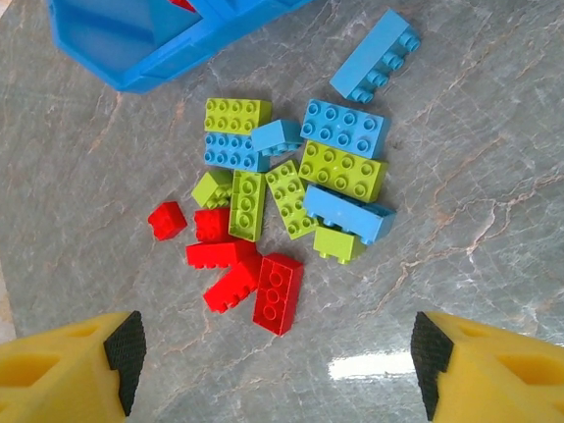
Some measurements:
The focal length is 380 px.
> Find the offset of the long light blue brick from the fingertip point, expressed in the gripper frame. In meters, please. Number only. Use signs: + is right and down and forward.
[0.068, -0.038, 0.208]
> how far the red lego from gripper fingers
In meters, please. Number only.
0.245
